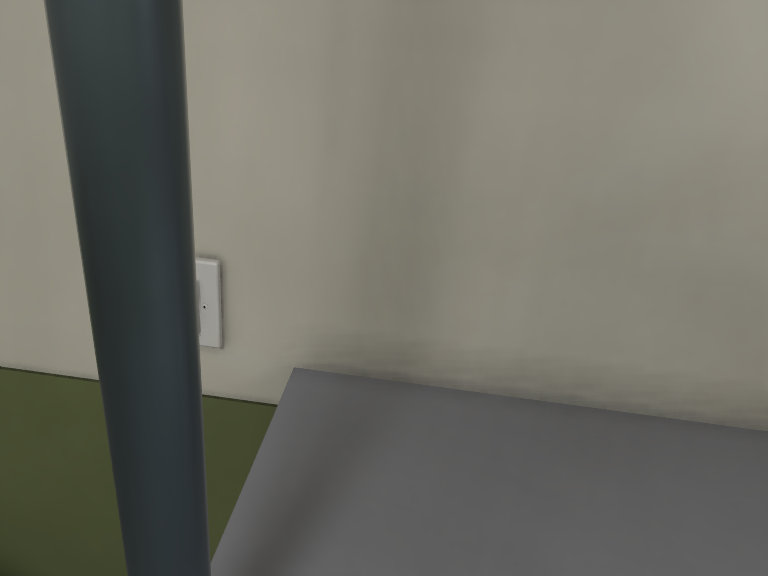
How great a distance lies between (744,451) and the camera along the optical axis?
1.454ft

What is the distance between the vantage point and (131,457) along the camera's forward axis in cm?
16.0

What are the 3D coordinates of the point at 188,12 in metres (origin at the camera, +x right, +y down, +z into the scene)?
(-0.139, -0.196, 0.390)

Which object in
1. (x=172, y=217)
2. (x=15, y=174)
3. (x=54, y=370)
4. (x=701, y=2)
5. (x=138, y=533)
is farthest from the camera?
(x=54, y=370)

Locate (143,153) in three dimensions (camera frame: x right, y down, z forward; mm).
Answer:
(-55, -30, 124)

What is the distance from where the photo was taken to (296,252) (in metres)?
0.461

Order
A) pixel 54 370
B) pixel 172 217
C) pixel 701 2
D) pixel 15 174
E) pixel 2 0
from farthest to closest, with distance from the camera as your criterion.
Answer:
pixel 54 370
pixel 15 174
pixel 2 0
pixel 701 2
pixel 172 217

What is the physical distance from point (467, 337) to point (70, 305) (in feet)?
1.192

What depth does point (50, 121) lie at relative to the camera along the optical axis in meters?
0.432

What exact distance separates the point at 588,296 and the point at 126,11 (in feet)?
1.360

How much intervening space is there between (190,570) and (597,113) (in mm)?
376

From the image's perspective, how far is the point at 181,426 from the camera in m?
0.161

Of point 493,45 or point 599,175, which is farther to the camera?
point 599,175

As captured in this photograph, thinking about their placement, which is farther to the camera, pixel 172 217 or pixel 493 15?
pixel 493 15

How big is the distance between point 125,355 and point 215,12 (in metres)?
0.328

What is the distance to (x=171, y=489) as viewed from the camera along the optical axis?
16.8 centimetres

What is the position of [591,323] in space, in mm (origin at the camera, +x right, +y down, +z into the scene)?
(177, 30, 465)

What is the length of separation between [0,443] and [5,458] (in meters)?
0.021

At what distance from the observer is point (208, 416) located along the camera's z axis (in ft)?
1.768

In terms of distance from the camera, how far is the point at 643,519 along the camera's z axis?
367 mm

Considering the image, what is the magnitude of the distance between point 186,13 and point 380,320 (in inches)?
10.98

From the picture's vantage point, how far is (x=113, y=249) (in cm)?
13.2
